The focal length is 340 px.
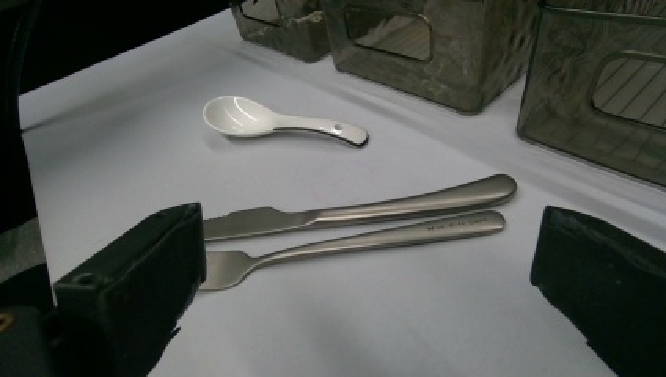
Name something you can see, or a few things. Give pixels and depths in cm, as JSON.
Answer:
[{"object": "white ceramic spoon", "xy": [267, 121], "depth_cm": 26.3}, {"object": "fork", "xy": [354, 241], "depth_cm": 17.6}, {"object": "steel knife", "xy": [369, 208], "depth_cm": 18.8}]

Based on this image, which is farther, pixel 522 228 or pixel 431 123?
pixel 431 123

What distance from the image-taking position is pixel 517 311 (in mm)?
138

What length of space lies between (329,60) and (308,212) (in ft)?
0.66

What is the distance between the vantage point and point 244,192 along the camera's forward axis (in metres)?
0.23

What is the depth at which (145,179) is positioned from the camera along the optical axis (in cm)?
26.0

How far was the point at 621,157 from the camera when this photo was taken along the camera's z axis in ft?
0.56

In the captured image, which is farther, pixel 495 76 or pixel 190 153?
pixel 190 153

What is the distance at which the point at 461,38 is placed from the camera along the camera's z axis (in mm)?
204

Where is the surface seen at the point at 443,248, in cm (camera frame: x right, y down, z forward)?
(5.4, 2.9, 16.5)

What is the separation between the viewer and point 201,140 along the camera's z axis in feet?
0.93

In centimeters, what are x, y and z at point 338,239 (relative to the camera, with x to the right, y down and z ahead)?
(0.3, 2.7, 17.9)

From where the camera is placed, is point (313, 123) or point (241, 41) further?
point (241, 41)

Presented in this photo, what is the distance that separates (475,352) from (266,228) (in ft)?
0.39

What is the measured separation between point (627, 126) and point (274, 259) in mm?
184

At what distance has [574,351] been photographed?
12.4 centimetres

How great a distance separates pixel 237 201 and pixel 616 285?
0.632 feet

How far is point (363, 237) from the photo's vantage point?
0.18 m
